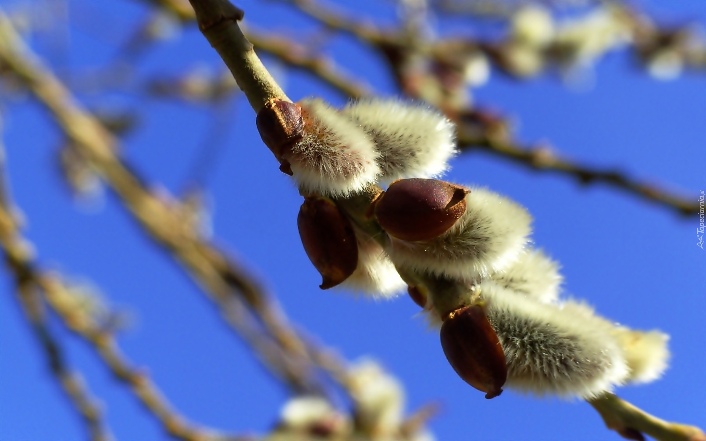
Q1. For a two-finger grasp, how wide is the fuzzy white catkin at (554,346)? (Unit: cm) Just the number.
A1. 1.1

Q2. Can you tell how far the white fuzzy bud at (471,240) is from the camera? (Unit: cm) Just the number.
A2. 9.3

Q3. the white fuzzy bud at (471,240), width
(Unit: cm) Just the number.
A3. 0.9

